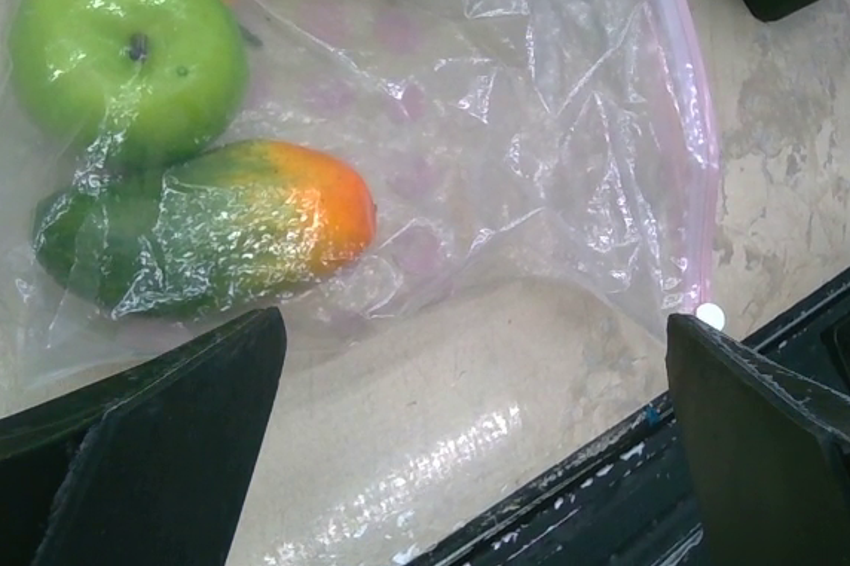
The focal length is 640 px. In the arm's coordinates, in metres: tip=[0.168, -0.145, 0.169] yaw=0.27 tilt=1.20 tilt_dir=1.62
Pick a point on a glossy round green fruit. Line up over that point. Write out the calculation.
Glossy round green fruit: pixel (127, 36)
Spot straight below the gripper: (300, 367)
Offset right in the image ≈ -0.085 m
Offset up in the image ≈ 0.100 m
Image right, in the arm's axes = (cos(yaw), sin(yaw)) = (cos(0.27), sin(0.27)) = (0.964, 0.267)
Image up, in the arm's axes = (-sin(yaw), cos(yaw)) = (-0.267, 0.964)
Move = offset right * image right + offset up * image up = -0.085 * (0.964, 0.267) + 0.100 * (-0.267, 0.964) = (-0.109, 0.074) m
Target = tip + move = (0.168, -0.145) + (-0.109, 0.074) = (0.059, -0.071) m
Length of the move = sqrt((-0.109)^2 + 0.074^2) = 0.132 m
Lined up to begin with (within 0.02 m)? 0.132 >= 0.02, so no
